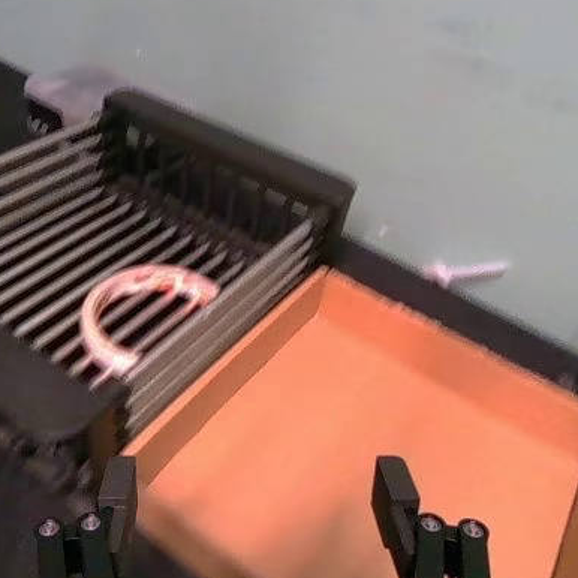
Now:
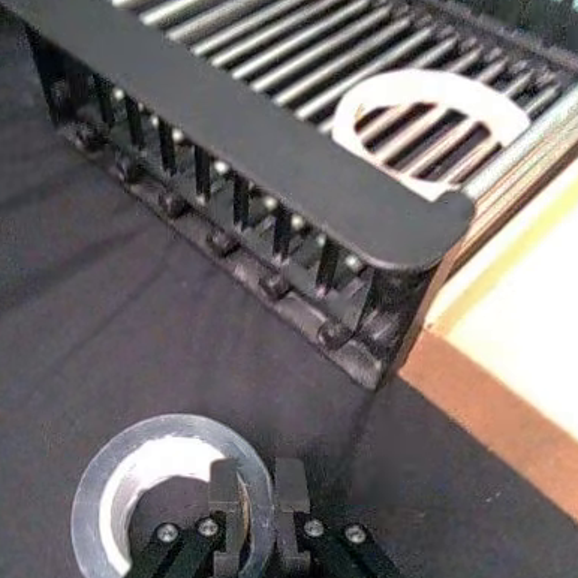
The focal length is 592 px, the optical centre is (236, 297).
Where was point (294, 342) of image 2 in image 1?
[37, 491]
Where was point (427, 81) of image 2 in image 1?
[160, 274]
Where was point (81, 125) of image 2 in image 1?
out of view
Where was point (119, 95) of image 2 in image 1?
out of view
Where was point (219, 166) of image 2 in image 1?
out of view
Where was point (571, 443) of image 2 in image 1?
[210, 548]
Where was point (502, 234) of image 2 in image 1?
[184, 395]
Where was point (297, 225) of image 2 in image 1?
hidden
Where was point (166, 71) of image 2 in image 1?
out of view
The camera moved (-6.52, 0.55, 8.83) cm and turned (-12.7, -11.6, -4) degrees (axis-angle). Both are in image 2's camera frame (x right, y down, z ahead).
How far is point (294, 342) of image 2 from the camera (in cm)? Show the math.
In image 1: (37, 491)
Lens distortion: small
With the camera's turn undone = (37, 491) rotated by (12.7, 11.6, 4) degrees = (162, 339)
Shift in x = 162 - 294 = -132 px
Pixels from centre = 162 - 236 = -74 px
Depth = (focal length * move right - pixels from centre * move ahead) / shift = (592 * (-6.52) - (-74) * 8.83) / (-132) = (-3859.84 - (-653.42)) / (-132) = -3206.42 / (-132) = 24.3 cm
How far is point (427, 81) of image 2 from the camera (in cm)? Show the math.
In image 1: (160, 274)
Lens distortion: small
With the camera's turn undone = (160, 274) rotated by (12.7, 11.6, 4) degrees = (287, 138)
Shift in x = 287 - 427 = -140 px
Pixels from centre = 287 - 236 = 51 px
Depth = (focal length * move right - pixels from centre * move ahead) / shift = (592 * (-6.52) - 51 * 8.83) / (-140) = (-3859.84 - 450.33) / (-140) = -4310.17 / (-140) = 30.8 cm
